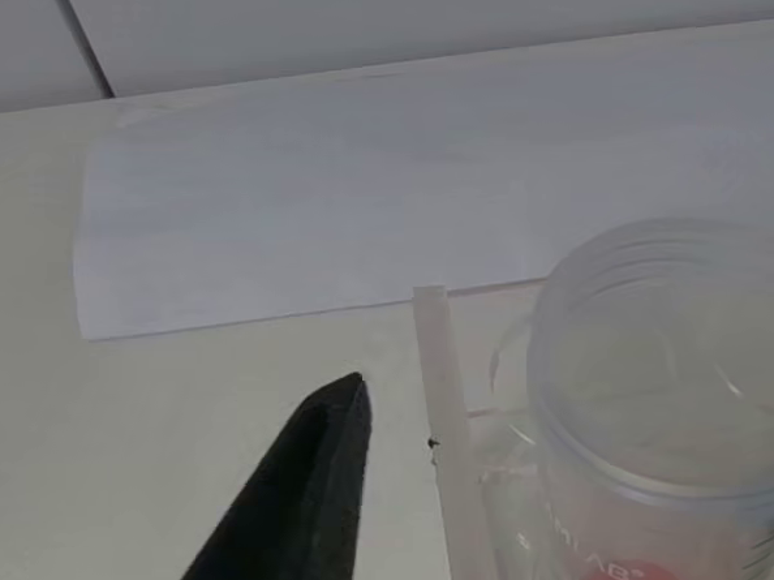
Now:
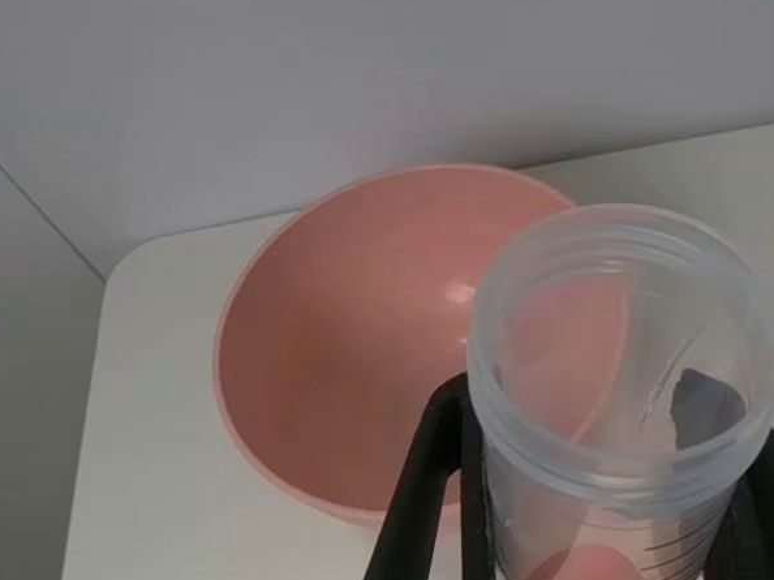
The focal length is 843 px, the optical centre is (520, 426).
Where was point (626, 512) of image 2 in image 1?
moved
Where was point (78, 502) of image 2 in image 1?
out of view
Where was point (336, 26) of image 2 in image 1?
out of view
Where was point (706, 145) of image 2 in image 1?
out of view
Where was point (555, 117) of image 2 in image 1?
out of view
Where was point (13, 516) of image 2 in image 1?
out of view
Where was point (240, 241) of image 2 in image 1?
out of view
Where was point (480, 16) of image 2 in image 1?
out of view
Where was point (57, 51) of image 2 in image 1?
out of view
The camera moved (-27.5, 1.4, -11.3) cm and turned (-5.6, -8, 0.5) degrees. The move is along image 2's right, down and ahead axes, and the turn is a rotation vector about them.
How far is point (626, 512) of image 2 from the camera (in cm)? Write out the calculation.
In image 1: it moved, so can't triangulate
Depth by eye ≈ 9.4 cm
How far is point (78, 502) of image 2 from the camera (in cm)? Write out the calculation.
In image 1: out of view, so can't triangulate
Depth by eye ≈ 37.4 cm
